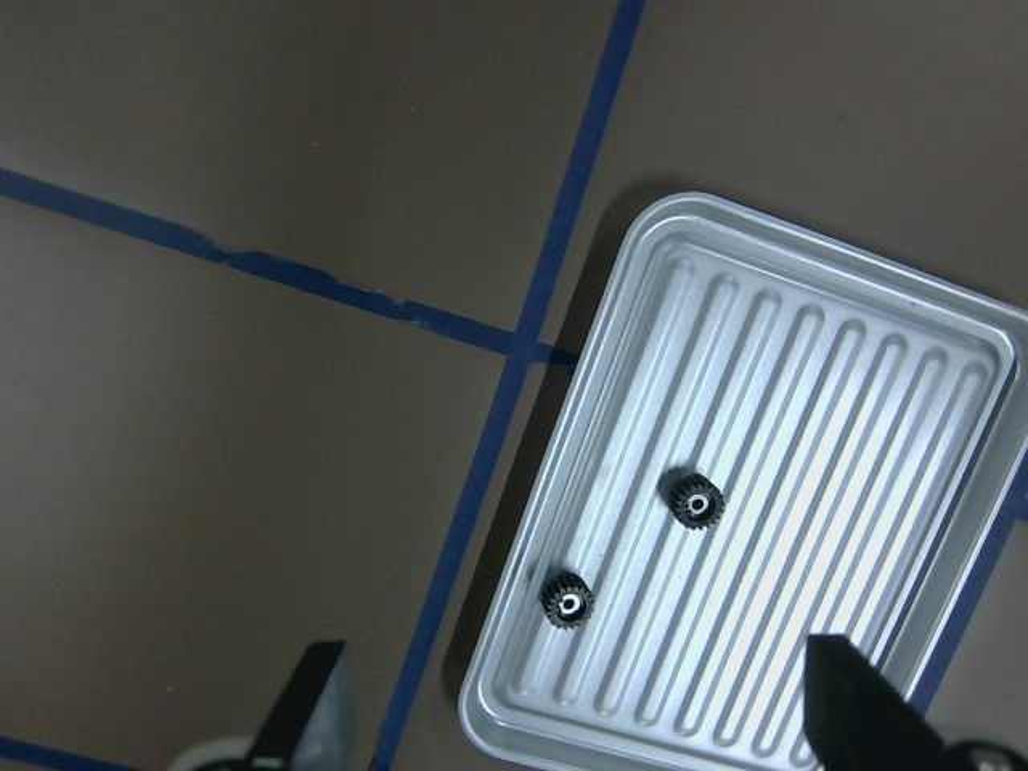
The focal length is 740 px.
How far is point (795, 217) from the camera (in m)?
0.308
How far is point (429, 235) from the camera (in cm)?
29.9
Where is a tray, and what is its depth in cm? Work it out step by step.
Position in the image: (837, 368)
Opposite edges: (545, 454), (955, 605)
Size in the image = √((955 − 545)² + (605 − 454)²) = 437 px
Actual size ≈ 20.3 cm
Distance = focal length × actual size ÷ size in the image = 740 × 20.3 ÷ 437 = 34.4 cm
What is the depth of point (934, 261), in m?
0.316
